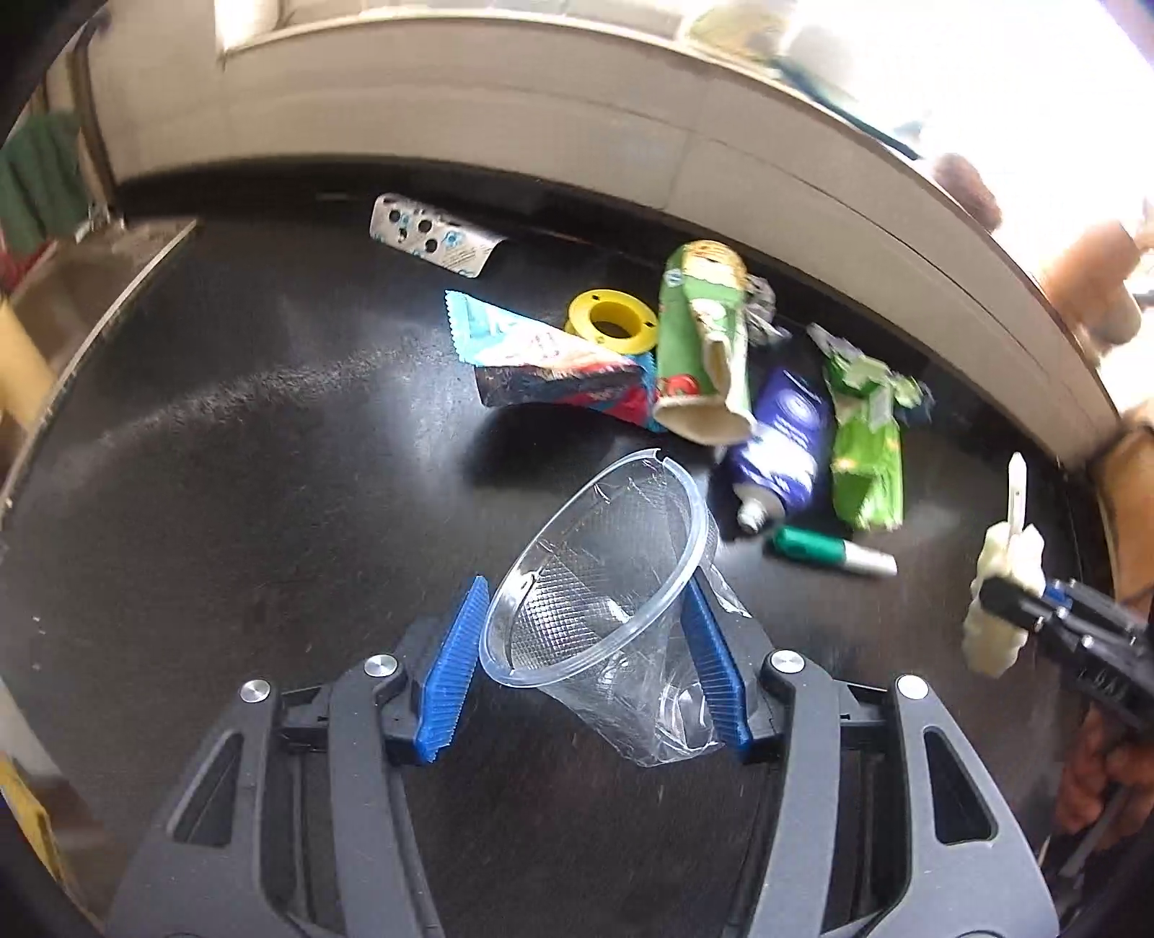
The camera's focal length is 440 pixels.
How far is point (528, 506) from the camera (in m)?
0.213
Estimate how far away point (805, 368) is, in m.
0.309
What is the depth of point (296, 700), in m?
0.066
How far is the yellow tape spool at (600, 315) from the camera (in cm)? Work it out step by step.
Actual size ≈ 5.7 cm
Edge pixels: (568, 305), (657, 334)
Apparent size = √((657 - 568)² + (334 - 305)²) = 94 px
Distance from the camera = focal length · actual size / apparent size = 440 · 5.7 / 94 = 26.7 cm
